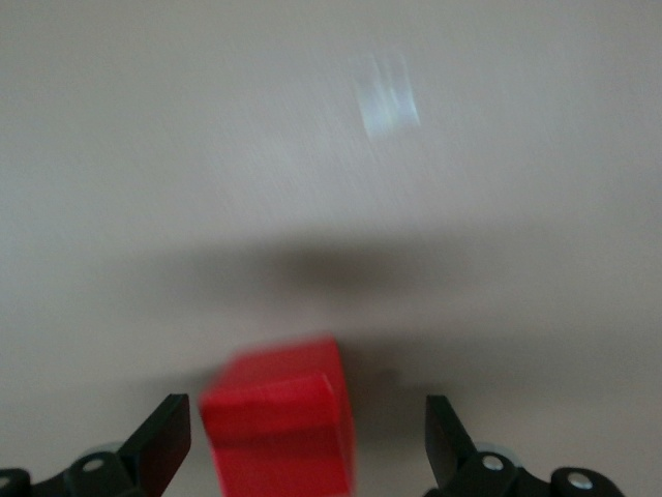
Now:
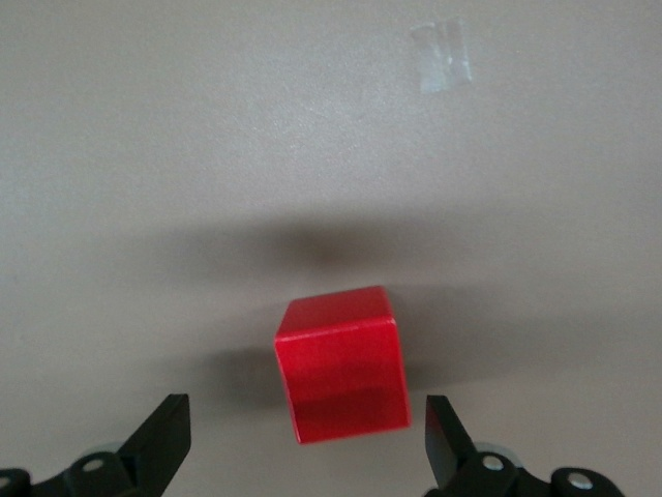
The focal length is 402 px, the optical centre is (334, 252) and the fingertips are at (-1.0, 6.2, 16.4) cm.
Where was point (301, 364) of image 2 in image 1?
[229, 424]
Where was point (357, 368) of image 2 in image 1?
[290, 429]
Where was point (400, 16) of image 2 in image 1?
[337, 45]
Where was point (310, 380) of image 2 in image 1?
[238, 441]
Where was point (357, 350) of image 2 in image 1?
[290, 410]
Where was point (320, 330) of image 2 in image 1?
[250, 388]
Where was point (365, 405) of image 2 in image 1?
[299, 469]
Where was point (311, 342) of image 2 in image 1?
[240, 400]
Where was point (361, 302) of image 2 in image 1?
[303, 356]
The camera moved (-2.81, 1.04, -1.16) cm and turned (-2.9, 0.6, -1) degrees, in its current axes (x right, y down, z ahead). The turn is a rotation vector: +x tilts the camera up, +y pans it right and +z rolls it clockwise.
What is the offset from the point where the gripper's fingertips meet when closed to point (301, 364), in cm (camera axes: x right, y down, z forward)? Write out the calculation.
In image 1: (229, 424)
Lens distortion: small
Without the rotation = (229, 424) rotated by (2.9, -0.6, 1) degrees = (224, 399)
Shift in x = 224 - 301 = -77 px
Pixels from centre = 224 - 334 = -110 px
Depth = (focal length · move right - pixels from centre · move ahead) / shift = (402 · (-2.81) - (-110) · (-1.16)) / (-77) = (-1129.62 - 127.6) / (-77) = -1257.22 / (-77) = 16.3 cm
Right of the camera = (x - centre x) · depth / focal length = (301 - 334) · 16.3 / 402 = -1.3 cm
Down from the camera = (y - centre y) · depth / focal length = (364 - 252) · 16.3 / 402 = 4.5 cm
Offset = (right, down, depth) - fingertips = (-1.3, 4.5, 16.3) - (-1.0, 6.2, 16.4) = (-0.3, -1.7, -0.1) cm
Would the fingertips close on that exact spot? maybe
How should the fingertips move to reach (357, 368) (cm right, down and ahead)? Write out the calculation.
In image 1: (290, 429)
Lens distortion: small
Without the rotation = (290, 429) rotated by (2.9, -0.6, 1) degrees = (284, 405)
Shift in x = 284 - 357 = -73 px
Pixels from centre = 284 - 334 = -50 px
Depth = (focal length · move right - pixels from centre · move ahead) / shift = (402 · (-2.81) - (-50) · (-1.16)) / (-73) = (-1129.62 - 58) / (-73) = -1187.62 / (-73) = 16.3 cm
Right of the camera = (x - centre x) · depth / focal length = (357 - 334) · 16.3 / 402 = 0.9 cm
Down from the camera = (y - centre y) · depth / focal length = (368 - 252) · 16.3 / 402 = 4.7 cm
Offset = (right, down, depth) - fingertips = (0.9, 4.7, 16.3) - (-1.0, 6.2, 16.4) = (1.9, -1.5, -0.1) cm
Would the fingertips close on that exact spot? maybe
